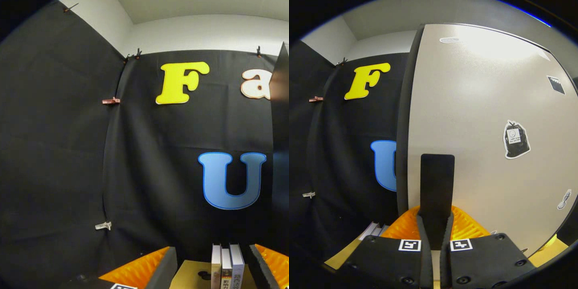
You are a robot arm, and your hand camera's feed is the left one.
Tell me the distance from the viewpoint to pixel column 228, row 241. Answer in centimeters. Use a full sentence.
Along the camera's viewing axis, pixel column 228, row 241 is 65.0cm out.
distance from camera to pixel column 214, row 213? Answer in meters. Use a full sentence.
Pixel column 214, row 213 has a depth from the camera of 0.707m.
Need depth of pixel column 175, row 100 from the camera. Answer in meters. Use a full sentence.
Pixel column 175, row 100 appears at a camera distance of 0.894m.
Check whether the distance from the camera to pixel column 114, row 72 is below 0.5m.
no
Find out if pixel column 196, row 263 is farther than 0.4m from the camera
yes
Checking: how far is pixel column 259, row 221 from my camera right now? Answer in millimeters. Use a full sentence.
Relative to the camera, pixel column 259, row 221 sits at a depth of 603mm.
